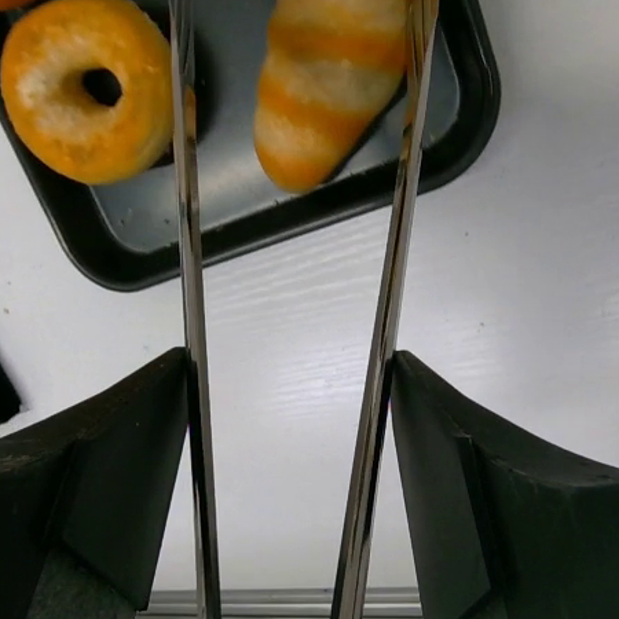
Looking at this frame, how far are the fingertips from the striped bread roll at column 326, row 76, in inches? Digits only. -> 4.9
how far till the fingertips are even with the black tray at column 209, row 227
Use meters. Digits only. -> 0.135
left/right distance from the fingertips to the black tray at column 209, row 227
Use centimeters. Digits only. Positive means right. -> -5.0
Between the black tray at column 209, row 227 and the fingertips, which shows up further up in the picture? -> the black tray at column 209, row 227
